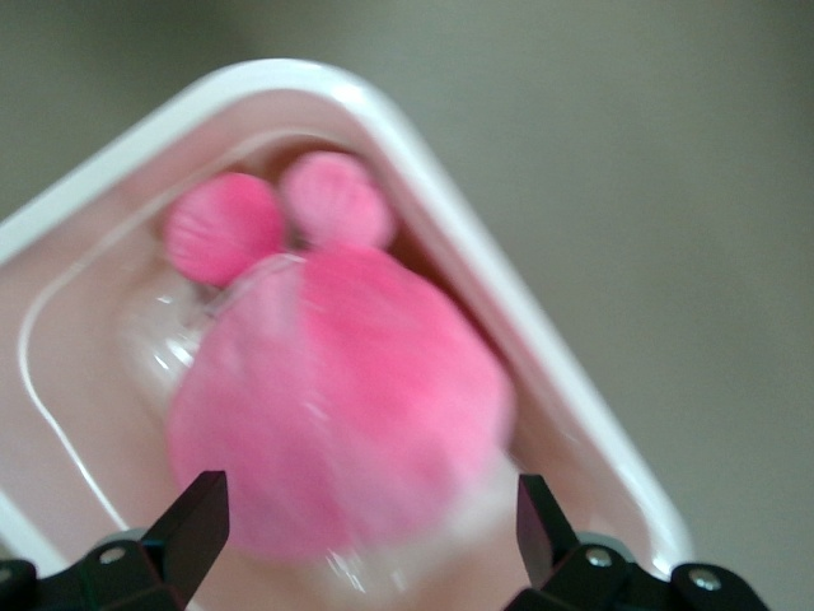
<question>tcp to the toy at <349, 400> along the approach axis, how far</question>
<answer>0.032 metres or so.</answer>
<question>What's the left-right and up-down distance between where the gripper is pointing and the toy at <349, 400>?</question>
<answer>The offset is 0.013 metres left and 0.020 metres up.</answer>
